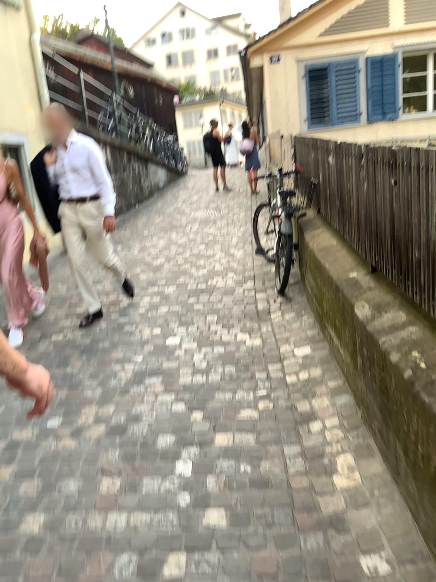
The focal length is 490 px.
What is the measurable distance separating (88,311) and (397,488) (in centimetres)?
290

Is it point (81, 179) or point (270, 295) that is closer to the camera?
point (81, 179)

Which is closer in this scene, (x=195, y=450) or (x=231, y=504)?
(x=231, y=504)

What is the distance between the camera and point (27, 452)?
2410mm

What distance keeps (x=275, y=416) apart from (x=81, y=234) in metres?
2.29

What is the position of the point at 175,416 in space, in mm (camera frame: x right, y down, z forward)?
(-237, 683, 2623)

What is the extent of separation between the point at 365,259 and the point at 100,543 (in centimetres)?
182

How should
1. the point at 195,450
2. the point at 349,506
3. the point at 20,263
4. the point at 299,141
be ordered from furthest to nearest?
the point at 299,141
the point at 20,263
the point at 195,450
the point at 349,506

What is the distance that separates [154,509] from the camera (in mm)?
1980

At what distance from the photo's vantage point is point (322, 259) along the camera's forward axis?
3.12 m

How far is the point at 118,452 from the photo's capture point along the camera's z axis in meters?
2.36

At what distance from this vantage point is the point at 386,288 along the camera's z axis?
229 cm

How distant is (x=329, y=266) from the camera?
116 inches

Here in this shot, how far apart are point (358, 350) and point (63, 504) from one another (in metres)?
1.44

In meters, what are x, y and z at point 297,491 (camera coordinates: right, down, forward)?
(0.33, 0.83, 2.01)

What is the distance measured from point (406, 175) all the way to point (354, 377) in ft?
3.42

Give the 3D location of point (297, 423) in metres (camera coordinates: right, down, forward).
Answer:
(0.40, 0.67, 2.45)

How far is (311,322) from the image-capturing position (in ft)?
11.8

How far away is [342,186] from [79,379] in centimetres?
204

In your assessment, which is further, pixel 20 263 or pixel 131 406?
pixel 20 263

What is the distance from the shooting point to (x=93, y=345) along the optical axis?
3605mm

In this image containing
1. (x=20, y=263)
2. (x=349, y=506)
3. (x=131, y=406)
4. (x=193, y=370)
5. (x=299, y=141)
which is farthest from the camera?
(x=299, y=141)

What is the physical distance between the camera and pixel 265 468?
2.17 metres
